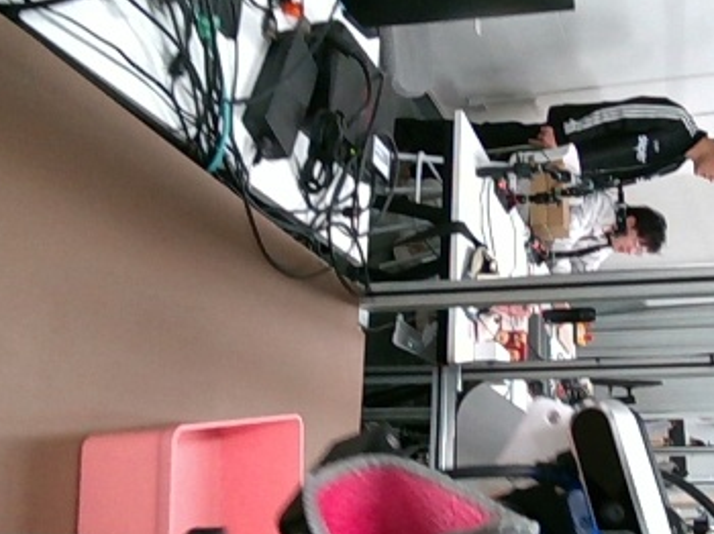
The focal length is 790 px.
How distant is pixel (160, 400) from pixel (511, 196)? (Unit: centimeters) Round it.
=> ~179 centimeters
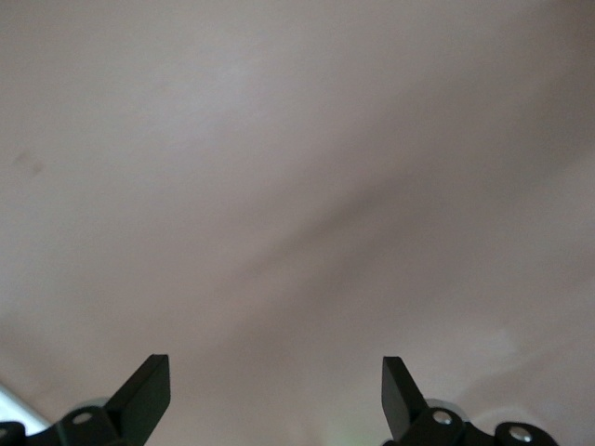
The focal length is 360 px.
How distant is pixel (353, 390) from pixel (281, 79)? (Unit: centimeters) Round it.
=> ~49 centimeters
